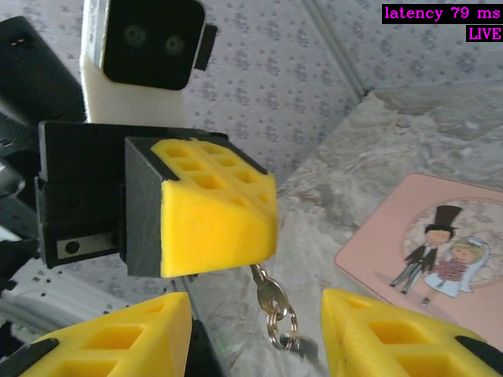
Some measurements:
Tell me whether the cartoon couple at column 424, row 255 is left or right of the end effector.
right
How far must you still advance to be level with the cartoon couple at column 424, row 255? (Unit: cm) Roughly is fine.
21 cm
